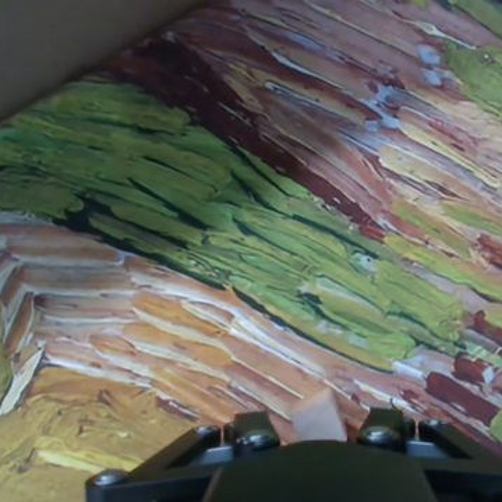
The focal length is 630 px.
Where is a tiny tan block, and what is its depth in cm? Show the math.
Position in the image: (317, 420)
Edges: (295, 427), (339, 413)
Size in the image = sqrt((339 - 295)^2 + (427 - 413)^2) = 46 px
Actual size ≈ 2.1 cm
Distance from the camera = focal length * actual size / size in the image = 630 * 2.1 / 46 = 28.8 cm
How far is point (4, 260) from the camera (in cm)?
28.2
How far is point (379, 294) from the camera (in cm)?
28.7
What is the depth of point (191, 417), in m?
0.284
